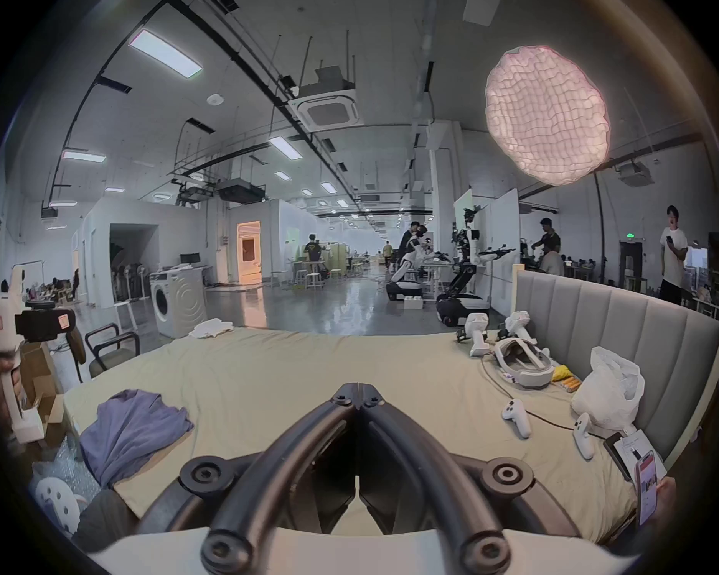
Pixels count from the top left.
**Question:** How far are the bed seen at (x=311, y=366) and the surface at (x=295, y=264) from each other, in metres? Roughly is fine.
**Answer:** Around 6.58 m, point to point.

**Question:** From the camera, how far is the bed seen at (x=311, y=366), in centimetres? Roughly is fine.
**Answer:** Somewhere near 81 cm.

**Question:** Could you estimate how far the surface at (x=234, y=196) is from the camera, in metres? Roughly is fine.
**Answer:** The camera is 5.98 m from the surface at (x=234, y=196).

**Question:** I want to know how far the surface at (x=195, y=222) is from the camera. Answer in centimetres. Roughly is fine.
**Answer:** Maybe 604 cm.

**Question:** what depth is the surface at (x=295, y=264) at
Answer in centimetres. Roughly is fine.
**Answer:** It's about 700 cm away.

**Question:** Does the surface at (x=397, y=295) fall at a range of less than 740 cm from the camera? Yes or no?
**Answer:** Yes

